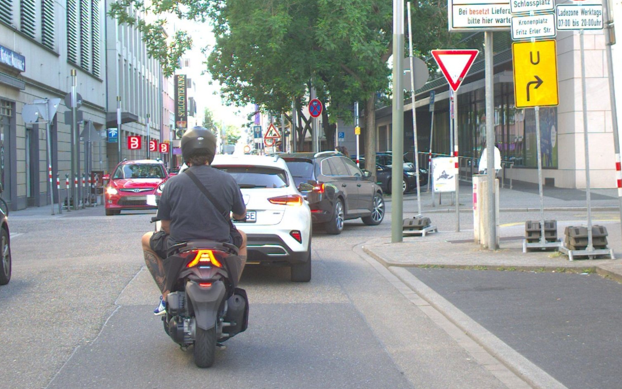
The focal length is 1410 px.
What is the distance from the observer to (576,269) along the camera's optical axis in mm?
16618

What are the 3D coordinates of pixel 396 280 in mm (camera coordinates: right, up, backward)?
(1035, -1029, -17055)

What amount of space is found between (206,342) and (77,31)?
4833cm

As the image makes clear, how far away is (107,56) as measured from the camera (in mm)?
68907

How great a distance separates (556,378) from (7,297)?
7469 millimetres

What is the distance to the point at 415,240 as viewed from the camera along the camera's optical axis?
22.7 m

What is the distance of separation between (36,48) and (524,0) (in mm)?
29389

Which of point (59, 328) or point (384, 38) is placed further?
point (384, 38)

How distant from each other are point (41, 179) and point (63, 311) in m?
36.1

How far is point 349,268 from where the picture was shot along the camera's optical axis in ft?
61.2

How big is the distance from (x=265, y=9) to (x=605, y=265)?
881 inches

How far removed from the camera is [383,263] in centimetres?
1978

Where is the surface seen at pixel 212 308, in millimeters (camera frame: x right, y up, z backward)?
(-674, -771, -9653)

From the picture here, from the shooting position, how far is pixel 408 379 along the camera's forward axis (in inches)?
379

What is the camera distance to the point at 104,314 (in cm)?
1358

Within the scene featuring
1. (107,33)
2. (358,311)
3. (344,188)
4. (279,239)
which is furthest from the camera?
(107,33)

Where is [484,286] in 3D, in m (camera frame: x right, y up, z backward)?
(1.92, -1.01, -15.70)

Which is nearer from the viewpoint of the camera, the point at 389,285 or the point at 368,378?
the point at 368,378

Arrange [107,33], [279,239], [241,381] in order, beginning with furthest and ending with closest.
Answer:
1. [107,33]
2. [279,239]
3. [241,381]

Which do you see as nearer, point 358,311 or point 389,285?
point 358,311

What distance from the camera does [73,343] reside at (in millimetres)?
11518

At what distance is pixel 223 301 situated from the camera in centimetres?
965

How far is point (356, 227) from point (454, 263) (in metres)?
9.09
